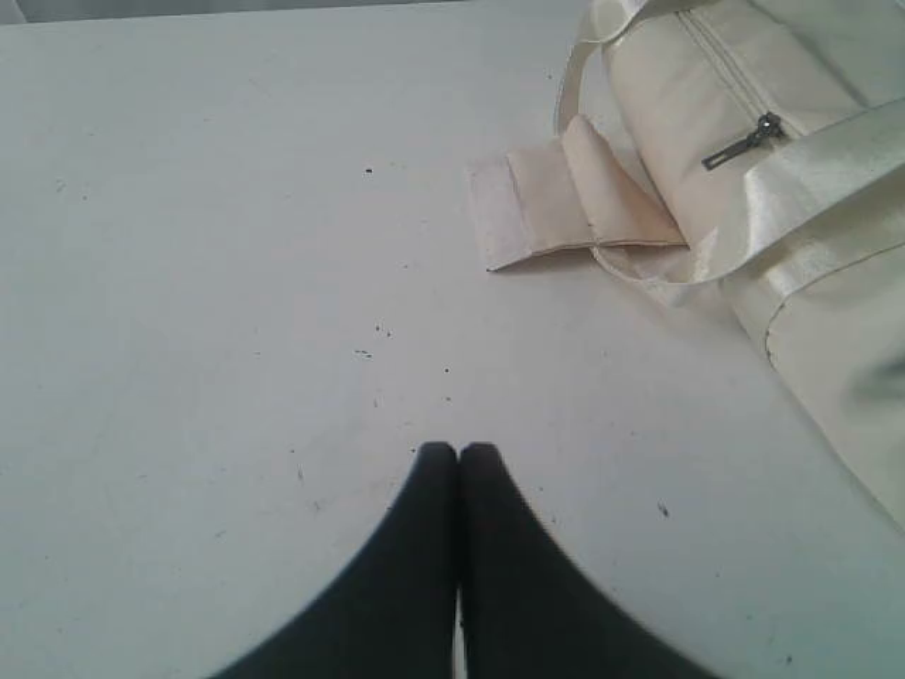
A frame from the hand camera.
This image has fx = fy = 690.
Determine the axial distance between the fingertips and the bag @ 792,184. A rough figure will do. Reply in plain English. For the fingertips to be even with the bag @ 792,184, the arm must advance 16 cm.
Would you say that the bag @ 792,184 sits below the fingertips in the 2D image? No.
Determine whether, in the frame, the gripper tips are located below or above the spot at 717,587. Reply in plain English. The gripper tips appear above the spot at 717,587 in the frame.
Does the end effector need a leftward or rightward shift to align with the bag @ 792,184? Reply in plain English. The side of the gripper that the bag @ 792,184 is on is the right.
